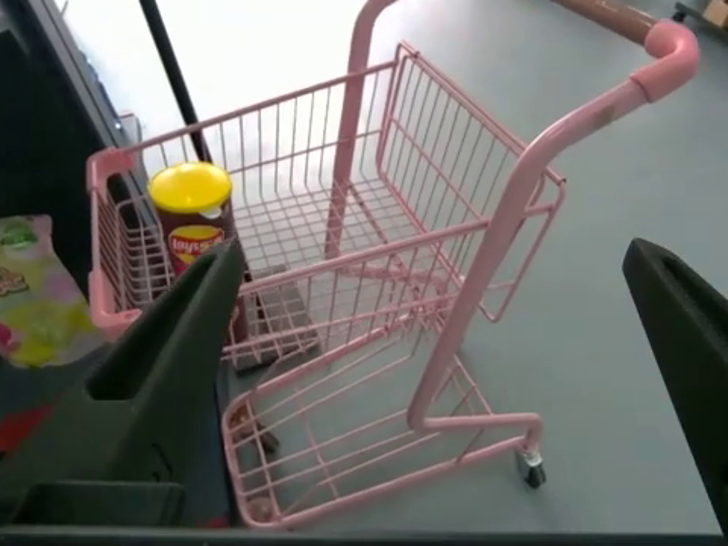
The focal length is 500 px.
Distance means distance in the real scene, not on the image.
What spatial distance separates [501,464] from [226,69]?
2179mm

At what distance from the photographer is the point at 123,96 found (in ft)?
7.25

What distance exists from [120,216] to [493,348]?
3.158 ft

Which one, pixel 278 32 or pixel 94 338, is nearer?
pixel 94 338

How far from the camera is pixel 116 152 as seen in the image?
0.64m

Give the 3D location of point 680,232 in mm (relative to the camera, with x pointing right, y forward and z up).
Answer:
(1057, 1616, 133)

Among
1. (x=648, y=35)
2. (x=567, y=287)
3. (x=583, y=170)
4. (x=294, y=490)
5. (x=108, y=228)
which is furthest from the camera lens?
(x=583, y=170)

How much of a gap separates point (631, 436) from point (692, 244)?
78.2 centimetres

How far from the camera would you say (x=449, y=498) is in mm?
1067

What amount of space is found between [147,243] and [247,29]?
92.74 inches

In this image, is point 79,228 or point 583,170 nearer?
point 79,228

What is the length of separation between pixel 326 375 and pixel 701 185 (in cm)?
154.5

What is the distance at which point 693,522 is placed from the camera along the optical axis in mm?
1006

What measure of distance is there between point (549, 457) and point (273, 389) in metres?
0.66

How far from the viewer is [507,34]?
277.4cm

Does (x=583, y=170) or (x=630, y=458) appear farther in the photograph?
(x=583, y=170)

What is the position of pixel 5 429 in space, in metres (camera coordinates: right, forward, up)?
(-0.447, 0.646, -0.196)

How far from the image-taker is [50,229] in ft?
1.94

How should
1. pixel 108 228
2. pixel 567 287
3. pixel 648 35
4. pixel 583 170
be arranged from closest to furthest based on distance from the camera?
pixel 648 35, pixel 108 228, pixel 567 287, pixel 583 170

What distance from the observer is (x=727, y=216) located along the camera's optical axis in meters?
1.66

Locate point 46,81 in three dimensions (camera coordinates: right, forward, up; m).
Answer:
(-0.370, 0.602, 0.224)

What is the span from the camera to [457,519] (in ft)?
3.40

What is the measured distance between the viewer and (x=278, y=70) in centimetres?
242.5
